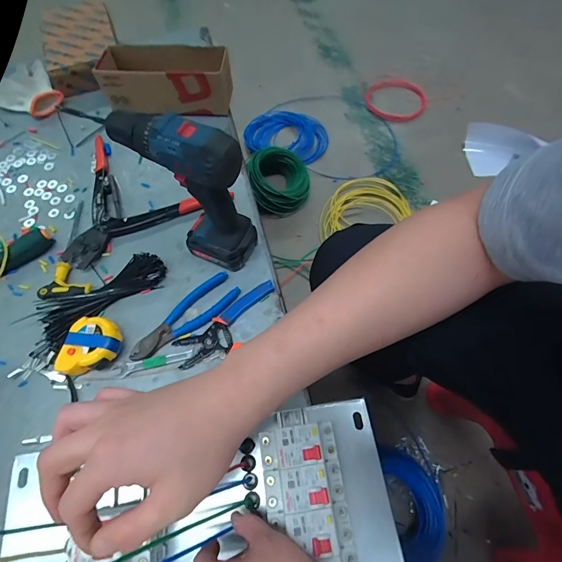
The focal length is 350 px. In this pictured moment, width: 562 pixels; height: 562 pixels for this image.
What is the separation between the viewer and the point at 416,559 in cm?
67.2

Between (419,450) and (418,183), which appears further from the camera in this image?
(418,183)

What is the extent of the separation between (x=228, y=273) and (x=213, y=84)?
35.3 centimetres

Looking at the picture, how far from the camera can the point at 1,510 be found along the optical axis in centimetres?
39.7

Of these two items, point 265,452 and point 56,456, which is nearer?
point 56,456

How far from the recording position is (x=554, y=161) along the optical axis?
258 mm

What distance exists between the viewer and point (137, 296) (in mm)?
510

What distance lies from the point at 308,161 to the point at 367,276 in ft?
3.66

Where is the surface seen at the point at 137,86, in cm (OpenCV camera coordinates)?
(-25.9, -35.0, 62.5)

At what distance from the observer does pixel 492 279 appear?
1.019 feet

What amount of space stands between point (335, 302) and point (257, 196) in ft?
2.79

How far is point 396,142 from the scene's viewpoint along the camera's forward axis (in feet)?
4.61

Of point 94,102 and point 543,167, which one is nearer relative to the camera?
point 543,167

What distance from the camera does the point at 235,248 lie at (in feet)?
1.56

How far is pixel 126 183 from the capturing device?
0.60 metres

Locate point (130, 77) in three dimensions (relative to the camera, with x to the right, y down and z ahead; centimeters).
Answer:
(-26.5, -35.8, 61.1)

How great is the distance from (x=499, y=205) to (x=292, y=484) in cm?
30.5

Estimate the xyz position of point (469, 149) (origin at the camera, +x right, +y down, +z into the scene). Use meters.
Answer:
(0.714, -0.497, 1.313)

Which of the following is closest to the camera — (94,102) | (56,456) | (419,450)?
(56,456)

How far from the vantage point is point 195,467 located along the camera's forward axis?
22.9cm

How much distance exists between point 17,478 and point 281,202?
895 millimetres

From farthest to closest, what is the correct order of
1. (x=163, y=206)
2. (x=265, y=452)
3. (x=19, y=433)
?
(x=163, y=206) → (x=19, y=433) → (x=265, y=452)

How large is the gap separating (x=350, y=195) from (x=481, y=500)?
2.882 ft
